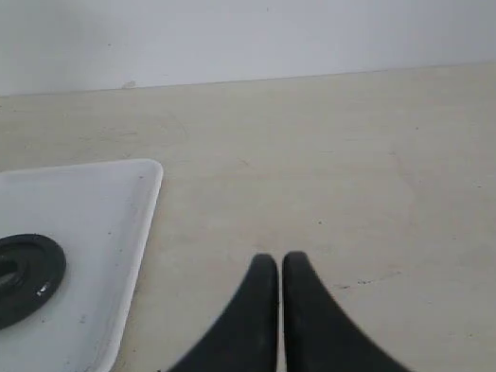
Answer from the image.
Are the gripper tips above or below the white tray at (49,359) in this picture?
above

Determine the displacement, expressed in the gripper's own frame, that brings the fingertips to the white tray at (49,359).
left by 0.150 m; down by 0.160 m; forward by 0.146 m

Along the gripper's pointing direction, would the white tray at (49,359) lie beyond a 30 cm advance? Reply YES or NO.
NO

